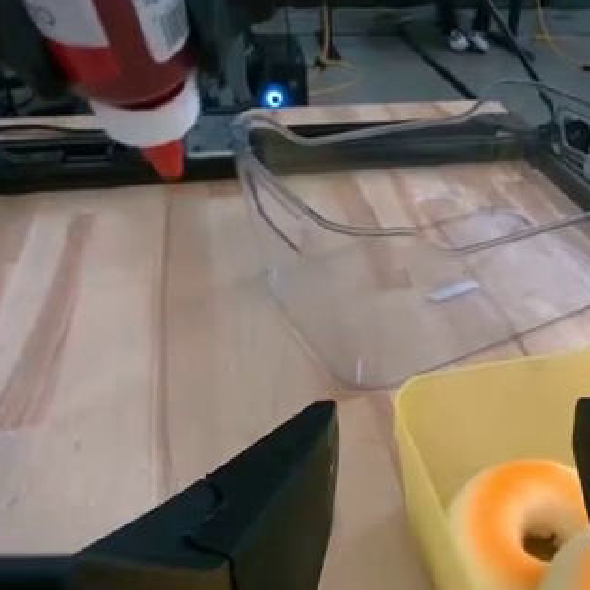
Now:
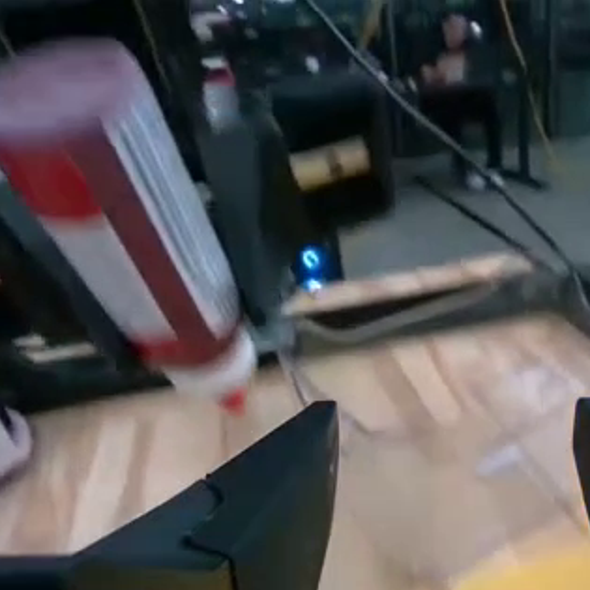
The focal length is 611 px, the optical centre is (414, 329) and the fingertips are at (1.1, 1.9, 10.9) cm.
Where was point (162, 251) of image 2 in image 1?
out of view
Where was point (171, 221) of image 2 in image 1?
out of view
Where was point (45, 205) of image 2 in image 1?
out of view
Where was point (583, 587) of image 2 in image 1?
[526, 397]
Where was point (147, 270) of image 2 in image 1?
out of view
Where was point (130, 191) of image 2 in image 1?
out of view
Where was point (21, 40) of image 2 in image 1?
out of view
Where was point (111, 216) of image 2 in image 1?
out of view
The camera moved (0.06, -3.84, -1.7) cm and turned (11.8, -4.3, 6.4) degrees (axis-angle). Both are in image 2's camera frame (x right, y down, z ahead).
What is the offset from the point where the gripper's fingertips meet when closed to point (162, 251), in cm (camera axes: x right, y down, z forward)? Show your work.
Match in image 1: out of view, so can't triangulate
Depth by eye ≈ 13.8 cm
Right of the camera = (x - centre x) × depth / focal length = (162 - 414) × 13.8 / 611 = -5.7 cm
Down from the camera = (y - centre y) × depth / focal length = (251 - 329) × 13.8 / 611 = -1.8 cm
From the fingertips = (right, down, depth) - fingertips = (-5.7, -1.8, 13.8) - (1.1, 1.9, 10.9) = (-6.8, -3.7, 2.9) cm
Between the fingers? no
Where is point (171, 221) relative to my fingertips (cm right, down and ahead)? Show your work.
Match in image 1: out of view, so can't triangulate
Depth by eye ≈ 13.7 cm
Right of the camera = (x - centre x) × depth / focal length = (171 - 414) × 13.7 / 611 = -5.4 cm
Down from the camera = (y - centre y) × depth / focal length = (221 - 329) × 13.7 / 611 = -2.4 cm
From the fingertips = (right, down, depth) - fingertips = (-5.4, -2.4, 13.7) - (1.1, 1.9, 10.9) = (-6.5, -4.3, 2.8) cm
Between the fingers? no
